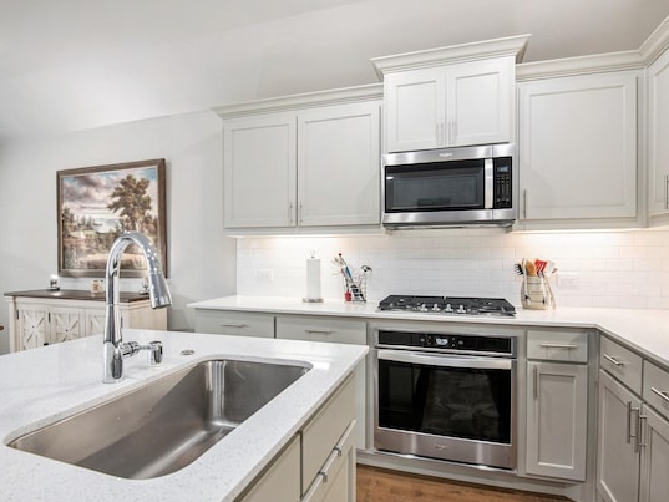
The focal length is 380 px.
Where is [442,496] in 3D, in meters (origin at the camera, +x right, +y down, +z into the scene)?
(0.59, 1.35, 2.14)

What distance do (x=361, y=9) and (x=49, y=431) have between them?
2.47 meters

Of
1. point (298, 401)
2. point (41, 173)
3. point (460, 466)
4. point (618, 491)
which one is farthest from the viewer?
point (41, 173)

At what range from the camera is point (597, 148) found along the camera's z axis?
2214 mm

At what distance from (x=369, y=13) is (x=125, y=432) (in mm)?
2435

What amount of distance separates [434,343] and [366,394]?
20.6 inches

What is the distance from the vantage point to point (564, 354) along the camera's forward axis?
80.6 inches

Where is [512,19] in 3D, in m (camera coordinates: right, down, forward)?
(1.04, -1.36, 2.26)

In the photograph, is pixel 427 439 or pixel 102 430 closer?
pixel 102 430

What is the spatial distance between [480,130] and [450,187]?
1.22ft

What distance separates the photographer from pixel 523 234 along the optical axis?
8.53ft

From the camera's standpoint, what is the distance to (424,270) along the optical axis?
277 cm

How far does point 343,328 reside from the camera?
93.6 inches

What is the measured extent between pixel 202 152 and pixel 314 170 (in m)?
1.24

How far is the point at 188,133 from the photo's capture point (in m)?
3.35

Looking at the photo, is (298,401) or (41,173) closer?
(298,401)

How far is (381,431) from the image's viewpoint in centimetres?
231

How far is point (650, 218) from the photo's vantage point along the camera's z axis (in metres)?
2.15

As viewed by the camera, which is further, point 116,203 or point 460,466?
point 116,203

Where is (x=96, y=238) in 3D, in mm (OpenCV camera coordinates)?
(-2353, -124, 3708)

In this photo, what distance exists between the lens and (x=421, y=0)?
2185 mm

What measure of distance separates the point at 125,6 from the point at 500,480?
3.56 metres

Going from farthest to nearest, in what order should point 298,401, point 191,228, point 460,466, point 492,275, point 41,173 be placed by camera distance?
1. point 41,173
2. point 191,228
3. point 492,275
4. point 460,466
5. point 298,401
